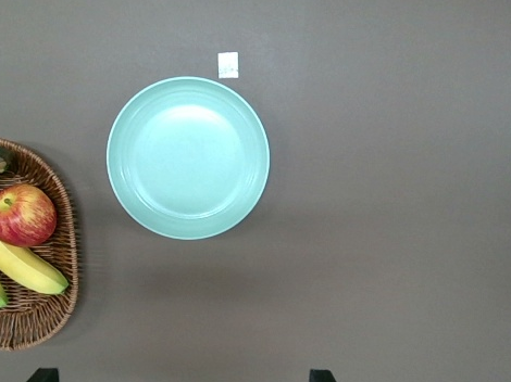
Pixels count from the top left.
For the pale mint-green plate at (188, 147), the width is 7.7 inches.
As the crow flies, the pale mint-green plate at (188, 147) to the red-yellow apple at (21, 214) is 8.3 inches.
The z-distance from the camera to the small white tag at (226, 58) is 20.1 inches.
